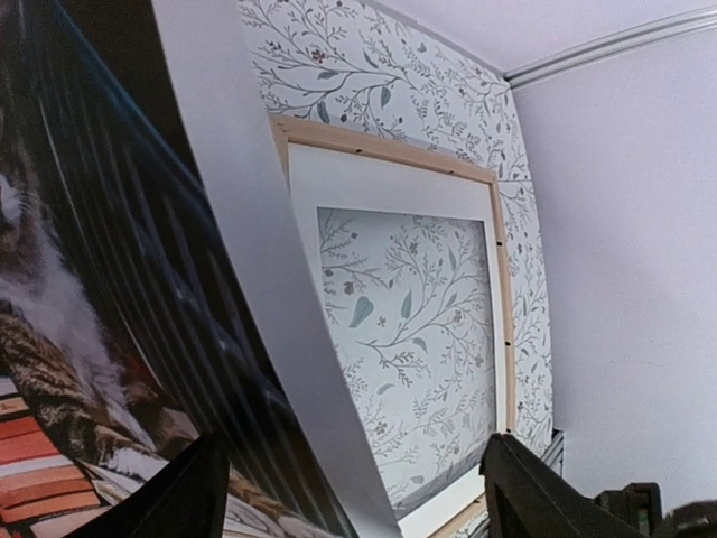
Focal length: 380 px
How far is point (513, 257) from where the picture was taken? Answer in metres. Roughly is fine. Answer in JSON.
=> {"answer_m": 0.55}
What's the z-distance of point (295, 436) from the camera? Answer in metres. Roughly is fine. Answer in JSON.
=> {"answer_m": 0.08}
What's the straight distance from point (552, 305) over to point (672, 142)? Answer in metres. Roughly is fine. Answer in JSON.
=> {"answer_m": 0.38}
What is the direct line distance between point (263, 82) and point (163, 475)? Answer in metres. Roughly is fine. Answer in JSON.
=> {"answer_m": 0.30}
Need the closer of point (672, 142) and point (552, 305) to the camera. Answer in JSON.
=> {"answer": "point (672, 142)"}
Tell me how far into the scene point (263, 82) sits, measured from the camera. Answer in metres. Roughly is fine. Answer in JSON.
=> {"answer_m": 0.29}
point (163, 475) vs point (396, 154), which is further away
Answer in JSON.
=> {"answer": "point (396, 154)"}
